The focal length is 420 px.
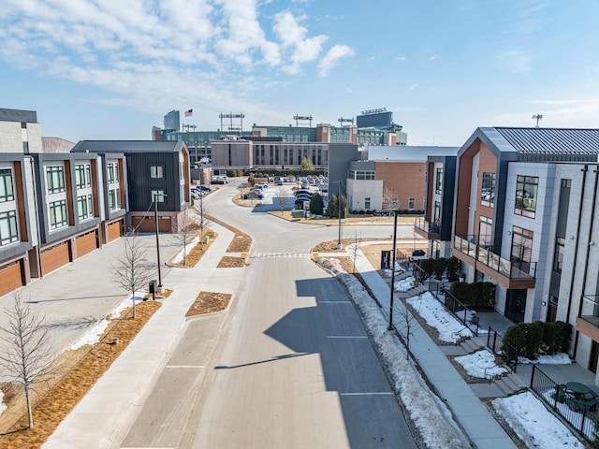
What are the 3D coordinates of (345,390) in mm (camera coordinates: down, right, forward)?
(5745, 1602, 14477)

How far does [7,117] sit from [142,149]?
1325 centimetres

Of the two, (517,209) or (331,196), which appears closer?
(517,209)

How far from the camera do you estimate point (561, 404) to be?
13203mm

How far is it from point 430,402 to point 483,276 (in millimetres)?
12315

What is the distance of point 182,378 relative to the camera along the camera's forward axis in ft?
49.7

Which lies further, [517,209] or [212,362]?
[517,209]

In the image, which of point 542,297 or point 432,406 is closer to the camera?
point 432,406

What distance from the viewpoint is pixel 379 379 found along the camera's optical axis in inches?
601

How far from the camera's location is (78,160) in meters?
32.9

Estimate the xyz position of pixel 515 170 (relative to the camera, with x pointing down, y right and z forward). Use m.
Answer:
(-2.63, 10.53, 20.44)

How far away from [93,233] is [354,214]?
105 ft

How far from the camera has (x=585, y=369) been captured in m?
15.6

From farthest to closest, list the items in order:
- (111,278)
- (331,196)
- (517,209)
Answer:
(331,196)
(111,278)
(517,209)

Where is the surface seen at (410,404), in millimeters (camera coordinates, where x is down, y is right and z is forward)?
(5743, 3535, 13344)

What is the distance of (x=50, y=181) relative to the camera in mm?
28469

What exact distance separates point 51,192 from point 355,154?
39.2 m

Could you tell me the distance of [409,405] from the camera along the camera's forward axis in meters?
13.3

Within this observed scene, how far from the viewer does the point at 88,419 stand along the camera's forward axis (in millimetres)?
12469

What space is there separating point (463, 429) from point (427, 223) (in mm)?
20020

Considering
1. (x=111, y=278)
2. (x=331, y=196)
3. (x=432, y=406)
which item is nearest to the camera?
(x=432, y=406)

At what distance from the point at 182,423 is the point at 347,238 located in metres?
31.2

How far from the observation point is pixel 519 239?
20.1m
